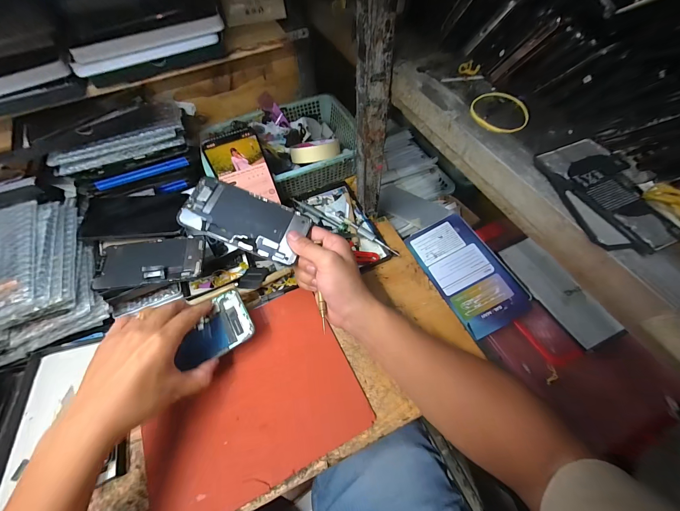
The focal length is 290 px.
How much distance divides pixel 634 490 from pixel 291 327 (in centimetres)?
35.2

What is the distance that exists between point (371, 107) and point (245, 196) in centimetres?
18.5

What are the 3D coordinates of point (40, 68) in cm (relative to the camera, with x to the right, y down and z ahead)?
(-36.2, -22.5, 34.9)

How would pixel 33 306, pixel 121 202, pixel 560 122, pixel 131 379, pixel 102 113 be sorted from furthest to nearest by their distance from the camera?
pixel 121 202, pixel 102 113, pixel 33 306, pixel 131 379, pixel 560 122

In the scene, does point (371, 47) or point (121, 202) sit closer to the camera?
point (371, 47)

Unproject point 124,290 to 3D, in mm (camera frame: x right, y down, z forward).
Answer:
(-295, 48, 395)

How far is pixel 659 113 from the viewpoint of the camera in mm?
183

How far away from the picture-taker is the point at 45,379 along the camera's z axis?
0.373 m

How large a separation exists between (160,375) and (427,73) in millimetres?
409

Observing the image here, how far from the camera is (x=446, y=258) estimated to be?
1.460ft

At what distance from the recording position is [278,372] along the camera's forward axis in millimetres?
371

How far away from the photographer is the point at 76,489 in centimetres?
22.5

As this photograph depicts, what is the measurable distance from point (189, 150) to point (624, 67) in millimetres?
526

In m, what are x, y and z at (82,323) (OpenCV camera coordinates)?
(-0.341, 0.090, 0.383)

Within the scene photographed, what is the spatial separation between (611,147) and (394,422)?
13.06 inches

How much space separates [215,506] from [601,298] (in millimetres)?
403

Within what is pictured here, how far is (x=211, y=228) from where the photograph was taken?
1.099ft

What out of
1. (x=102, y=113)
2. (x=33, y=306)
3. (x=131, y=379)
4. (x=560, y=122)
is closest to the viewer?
(x=560, y=122)

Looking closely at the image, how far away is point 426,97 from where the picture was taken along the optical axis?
281mm

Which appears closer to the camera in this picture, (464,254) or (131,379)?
(131,379)

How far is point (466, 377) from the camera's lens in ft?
1.008

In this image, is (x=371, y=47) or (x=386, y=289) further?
(x=386, y=289)

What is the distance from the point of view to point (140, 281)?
38.3cm
